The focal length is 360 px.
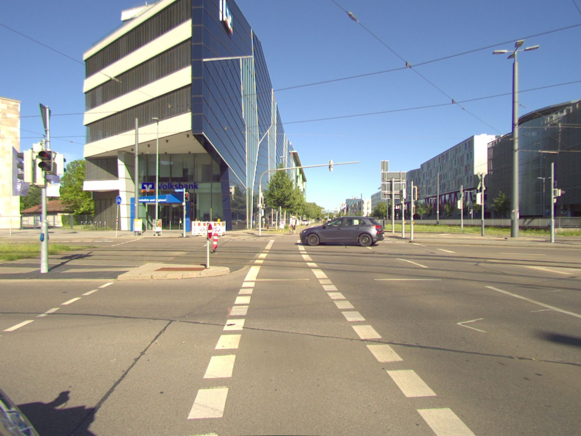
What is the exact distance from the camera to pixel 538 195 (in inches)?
3186

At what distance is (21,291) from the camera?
7.29 meters

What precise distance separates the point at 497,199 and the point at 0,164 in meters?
85.7

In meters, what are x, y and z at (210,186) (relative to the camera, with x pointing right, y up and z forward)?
(-8.76, 3.32, 39.21)

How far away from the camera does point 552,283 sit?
295 inches

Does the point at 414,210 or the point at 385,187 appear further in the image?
the point at 385,187

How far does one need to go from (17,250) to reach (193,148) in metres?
22.1

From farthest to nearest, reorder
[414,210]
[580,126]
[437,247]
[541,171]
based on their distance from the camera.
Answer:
[541,171] > [580,126] > [414,210] > [437,247]

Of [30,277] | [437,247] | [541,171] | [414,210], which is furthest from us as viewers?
[541,171]

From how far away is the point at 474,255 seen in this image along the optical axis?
14075 mm

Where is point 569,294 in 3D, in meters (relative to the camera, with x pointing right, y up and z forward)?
(4.90, -1.31, 6.47)

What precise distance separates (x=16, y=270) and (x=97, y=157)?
113ft

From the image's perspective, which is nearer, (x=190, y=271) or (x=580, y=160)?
(x=190, y=271)

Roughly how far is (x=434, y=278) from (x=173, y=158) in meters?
36.2

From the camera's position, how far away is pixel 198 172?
4010cm

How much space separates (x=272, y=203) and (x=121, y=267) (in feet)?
91.5

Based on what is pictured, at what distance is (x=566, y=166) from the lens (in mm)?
76478

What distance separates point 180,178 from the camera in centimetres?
3974

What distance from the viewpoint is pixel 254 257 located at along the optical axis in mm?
13372

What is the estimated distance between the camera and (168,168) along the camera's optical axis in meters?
39.7

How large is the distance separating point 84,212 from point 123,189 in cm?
3805

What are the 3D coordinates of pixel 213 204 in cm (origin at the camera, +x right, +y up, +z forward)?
(-938, 166, 4366)

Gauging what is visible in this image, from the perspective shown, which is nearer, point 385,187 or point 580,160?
point 385,187
